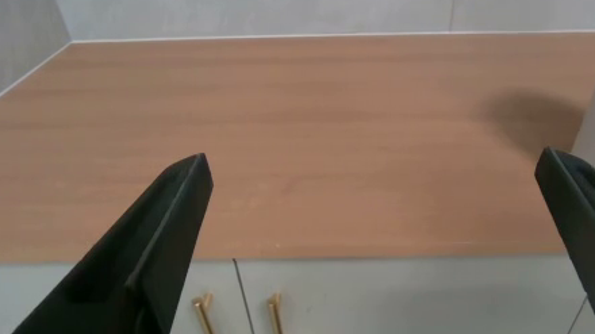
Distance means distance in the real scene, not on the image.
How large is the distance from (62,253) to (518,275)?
47.1cm

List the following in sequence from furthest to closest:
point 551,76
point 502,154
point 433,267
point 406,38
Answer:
point 406,38
point 551,76
point 502,154
point 433,267

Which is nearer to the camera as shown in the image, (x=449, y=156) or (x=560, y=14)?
(x=449, y=156)

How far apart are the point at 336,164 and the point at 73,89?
1.619 feet

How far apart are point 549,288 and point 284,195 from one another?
0.314 metres

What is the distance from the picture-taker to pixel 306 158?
0.556 m

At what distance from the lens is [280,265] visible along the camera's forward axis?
17.35 inches

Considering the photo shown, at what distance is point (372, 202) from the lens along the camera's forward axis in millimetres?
479

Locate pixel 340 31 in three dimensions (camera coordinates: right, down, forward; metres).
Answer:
(0.089, -0.275, 0.901)

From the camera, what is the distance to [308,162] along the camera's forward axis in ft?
1.797

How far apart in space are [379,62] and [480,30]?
26.5 cm

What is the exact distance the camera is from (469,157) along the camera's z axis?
529 mm

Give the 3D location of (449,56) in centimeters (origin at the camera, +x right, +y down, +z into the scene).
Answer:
(27.8, -20.3, 78.3)

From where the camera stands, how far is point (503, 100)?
25.08 inches

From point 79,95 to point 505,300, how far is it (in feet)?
2.324

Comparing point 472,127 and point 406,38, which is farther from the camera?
point 406,38

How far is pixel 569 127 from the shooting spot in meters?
0.563

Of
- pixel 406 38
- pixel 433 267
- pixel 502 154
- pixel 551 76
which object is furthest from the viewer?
pixel 406 38

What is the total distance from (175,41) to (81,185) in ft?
1.536

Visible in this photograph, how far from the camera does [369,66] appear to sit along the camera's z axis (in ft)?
2.498

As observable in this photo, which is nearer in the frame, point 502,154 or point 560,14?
point 502,154

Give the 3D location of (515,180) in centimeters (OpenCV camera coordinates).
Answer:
(25.4, 1.6, 48.4)

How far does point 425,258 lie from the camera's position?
0.421m
